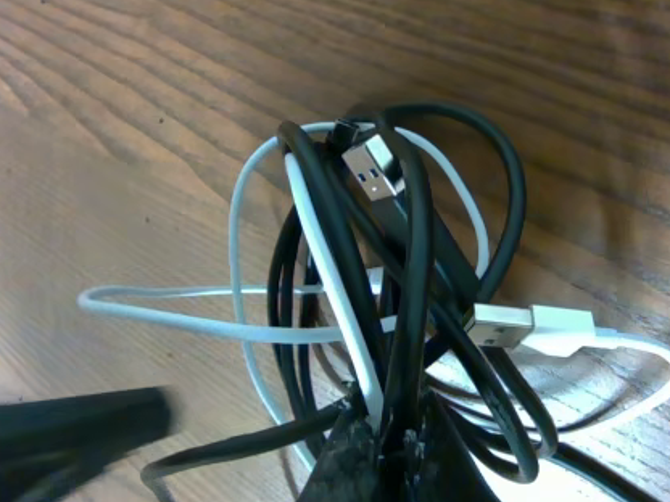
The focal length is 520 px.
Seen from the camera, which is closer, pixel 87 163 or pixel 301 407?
pixel 301 407

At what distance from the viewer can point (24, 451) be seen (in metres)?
0.121

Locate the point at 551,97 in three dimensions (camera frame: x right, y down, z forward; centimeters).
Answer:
(6.6, -4.7, 15.4)

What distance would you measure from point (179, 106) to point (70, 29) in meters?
0.088

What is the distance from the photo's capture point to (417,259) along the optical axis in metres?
0.095

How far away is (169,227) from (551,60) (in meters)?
0.187

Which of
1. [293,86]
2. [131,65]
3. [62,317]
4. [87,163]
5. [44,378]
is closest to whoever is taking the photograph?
[293,86]

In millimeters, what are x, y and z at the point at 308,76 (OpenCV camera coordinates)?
(-10, -67, 201)

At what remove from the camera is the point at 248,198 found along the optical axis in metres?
0.229

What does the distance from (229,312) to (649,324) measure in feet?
0.570

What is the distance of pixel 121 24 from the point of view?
25.5 centimetres

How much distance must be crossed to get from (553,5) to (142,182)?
0.201m

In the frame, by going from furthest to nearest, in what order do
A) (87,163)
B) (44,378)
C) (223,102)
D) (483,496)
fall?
(44,378) > (87,163) > (223,102) > (483,496)

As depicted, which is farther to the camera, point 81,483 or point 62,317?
point 62,317

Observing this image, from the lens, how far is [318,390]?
0.738 ft

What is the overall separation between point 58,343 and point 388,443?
0.314 metres

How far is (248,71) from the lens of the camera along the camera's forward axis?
0.712 ft

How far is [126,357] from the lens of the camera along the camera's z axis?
0.299 metres

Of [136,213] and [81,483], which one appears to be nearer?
[81,483]

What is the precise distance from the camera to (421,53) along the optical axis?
17.5cm

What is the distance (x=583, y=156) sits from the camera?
0.151 meters

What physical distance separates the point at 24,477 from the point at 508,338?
0.119 metres

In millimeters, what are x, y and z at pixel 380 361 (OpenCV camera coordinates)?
(8, 19, 92)
